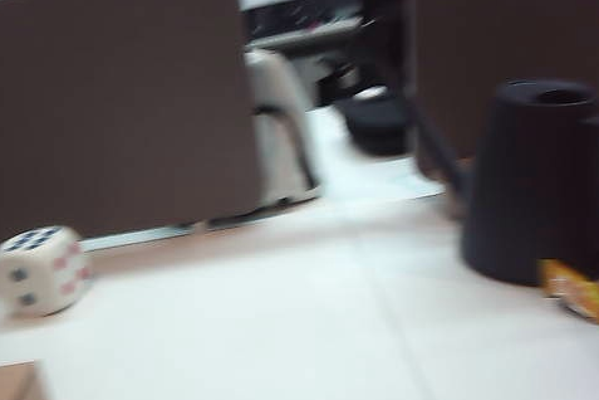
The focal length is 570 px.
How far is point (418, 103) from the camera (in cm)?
71.2
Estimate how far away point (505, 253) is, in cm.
54.7
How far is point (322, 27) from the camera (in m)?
3.503
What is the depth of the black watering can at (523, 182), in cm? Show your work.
Real size ≈ 19.3 cm
Edge pixels: (510, 82), (537, 283)
Size in the image = √((537 - 510)² + (283 - 82)²) = 203 px
Distance from the camera = focal length × real size / size in the image = 570 × 19.3 / 203 = 54.2 cm
